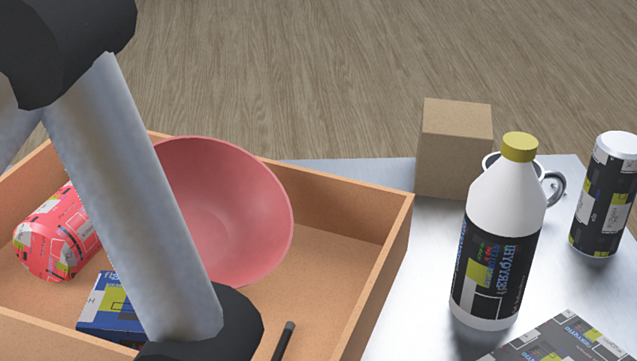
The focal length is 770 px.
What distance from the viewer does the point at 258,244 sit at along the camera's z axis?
763 millimetres

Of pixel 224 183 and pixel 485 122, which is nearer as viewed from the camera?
pixel 224 183

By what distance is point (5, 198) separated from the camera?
0.786m

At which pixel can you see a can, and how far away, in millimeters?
[605,195], 785 millimeters

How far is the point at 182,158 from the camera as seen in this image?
2.526ft

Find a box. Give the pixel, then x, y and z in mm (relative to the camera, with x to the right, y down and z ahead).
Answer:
(451, 147), at (151, -37, 871)

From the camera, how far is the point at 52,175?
2.806 ft

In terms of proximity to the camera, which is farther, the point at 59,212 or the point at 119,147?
the point at 59,212

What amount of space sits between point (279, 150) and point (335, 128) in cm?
21.9

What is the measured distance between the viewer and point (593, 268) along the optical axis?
81.7cm

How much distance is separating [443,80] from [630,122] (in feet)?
2.042

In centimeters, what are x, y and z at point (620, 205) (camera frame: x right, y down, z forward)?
(31.0, 2.6, 78.8)

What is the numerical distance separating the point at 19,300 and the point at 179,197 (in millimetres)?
180

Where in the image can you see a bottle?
[499,238]

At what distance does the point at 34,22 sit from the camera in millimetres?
313

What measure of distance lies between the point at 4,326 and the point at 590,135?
6.847ft

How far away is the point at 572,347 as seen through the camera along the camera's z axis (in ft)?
2.235

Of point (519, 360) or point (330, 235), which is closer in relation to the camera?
point (519, 360)

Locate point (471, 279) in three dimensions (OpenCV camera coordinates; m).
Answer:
(0.142, 0.092, 0.711)

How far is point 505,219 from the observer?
66.0 centimetres
